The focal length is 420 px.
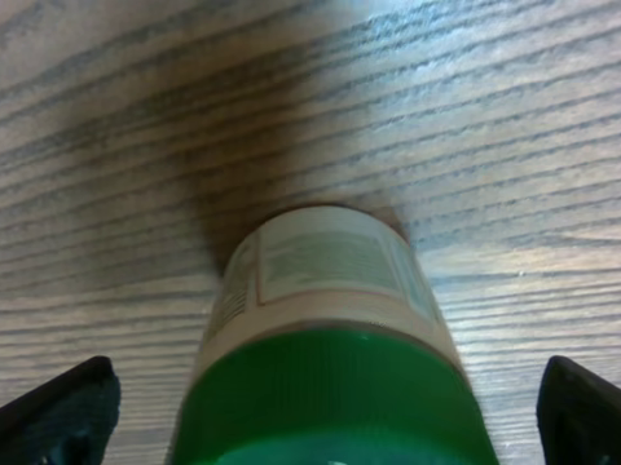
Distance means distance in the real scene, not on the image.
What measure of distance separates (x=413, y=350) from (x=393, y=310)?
1.1 centimetres

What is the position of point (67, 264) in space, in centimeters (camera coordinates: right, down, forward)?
(-8.5, 1.1, 14.5)

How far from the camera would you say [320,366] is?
2.92 inches

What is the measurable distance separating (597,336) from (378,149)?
0.12m

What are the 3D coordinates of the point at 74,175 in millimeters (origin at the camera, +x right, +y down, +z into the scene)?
(-74, -18, 131)

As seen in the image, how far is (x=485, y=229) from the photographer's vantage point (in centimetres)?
14.0

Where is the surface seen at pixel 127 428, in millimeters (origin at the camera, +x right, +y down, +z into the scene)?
(-80, 85, 181)

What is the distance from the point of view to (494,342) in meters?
0.16

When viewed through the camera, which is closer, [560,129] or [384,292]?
[384,292]

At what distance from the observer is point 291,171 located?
0.13 metres

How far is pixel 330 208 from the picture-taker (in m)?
0.13

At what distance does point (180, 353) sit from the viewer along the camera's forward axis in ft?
0.53

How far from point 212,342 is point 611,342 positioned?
6.10 inches

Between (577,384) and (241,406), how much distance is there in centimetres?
6.2

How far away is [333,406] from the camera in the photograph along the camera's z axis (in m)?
0.07

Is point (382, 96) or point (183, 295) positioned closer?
point (382, 96)

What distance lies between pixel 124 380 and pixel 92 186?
0.273 ft

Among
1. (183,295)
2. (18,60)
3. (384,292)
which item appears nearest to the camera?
(384,292)

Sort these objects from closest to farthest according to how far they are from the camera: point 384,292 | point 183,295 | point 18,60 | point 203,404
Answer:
1. point 203,404
2. point 384,292
3. point 18,60
4. point 183,295

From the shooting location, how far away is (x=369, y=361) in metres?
0.07

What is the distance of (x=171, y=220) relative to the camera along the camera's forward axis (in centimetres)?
13.8

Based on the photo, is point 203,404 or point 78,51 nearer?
point 203,404

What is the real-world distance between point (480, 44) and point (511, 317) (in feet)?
0.32
